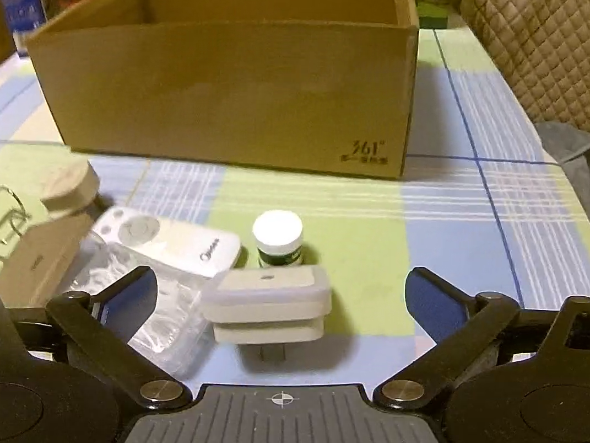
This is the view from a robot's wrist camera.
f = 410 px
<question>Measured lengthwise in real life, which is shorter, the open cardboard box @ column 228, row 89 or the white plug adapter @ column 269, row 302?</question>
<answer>The white plug adapter</answer>
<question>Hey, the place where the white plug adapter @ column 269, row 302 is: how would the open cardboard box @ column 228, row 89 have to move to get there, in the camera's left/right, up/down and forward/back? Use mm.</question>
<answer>34 mm right, 121 mm down and 113 mm back</answer>
